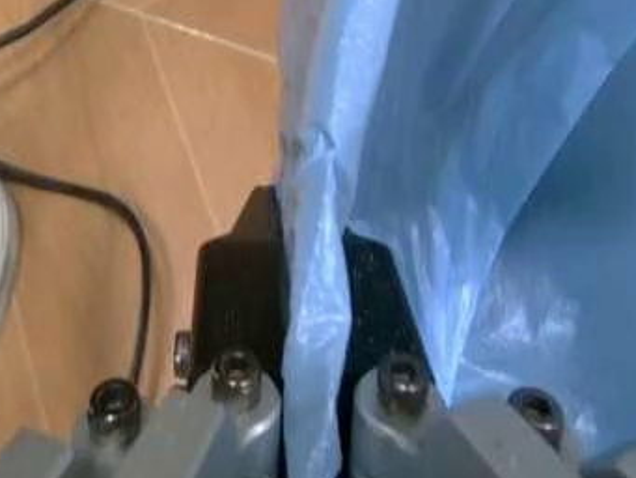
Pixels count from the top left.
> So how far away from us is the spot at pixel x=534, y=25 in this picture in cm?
About 21.6 cm.
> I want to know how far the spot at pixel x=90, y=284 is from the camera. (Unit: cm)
Somewhere near 37.7 cm.
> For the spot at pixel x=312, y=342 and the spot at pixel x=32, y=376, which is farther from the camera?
The spot at pixel x=32, y=376 is further away.
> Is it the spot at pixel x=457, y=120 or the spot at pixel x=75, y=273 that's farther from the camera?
Farther: the spot at pixel x=75, y=273
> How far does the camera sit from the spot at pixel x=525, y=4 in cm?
I'd say 20.8 cm.
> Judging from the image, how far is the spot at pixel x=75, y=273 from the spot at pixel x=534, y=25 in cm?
I get 29.2 cm.
